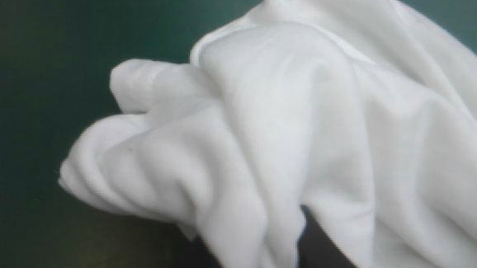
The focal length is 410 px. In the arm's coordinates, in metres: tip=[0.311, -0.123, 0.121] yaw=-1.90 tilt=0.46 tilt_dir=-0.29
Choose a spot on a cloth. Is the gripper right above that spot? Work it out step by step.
Cloth: at (399, 167)
Where the gripper would land: (266, 234)
Offset right in the image ≈ 0.044 m
Offset up in the image ≈ 0.018 m
Image right, in the arm's axes = (cos(yaw), sin(yaw)) = (cos(-1.90), sin(-1.90)) = (-0.323, -0.946)
Image up, in the arm's axes = (-sin(yaw), cos(yaw)) = (0.946, -0.323)
Move = offset right × image right + offset up × image up = 0.044 × (-0.323, -0.946) + 0.018 × (0.946, -0.323) = (0.003, -0.047) m
Goal = tip + move = (0.311, -0.123) + (0.003, -0.047) = (0.314, -0.170) m
Length of the move = √(0.003² + (-0.047)²) = 0.047 m
Lined up (within 0.02 m)? 0.047 ≥ 0.02, so no
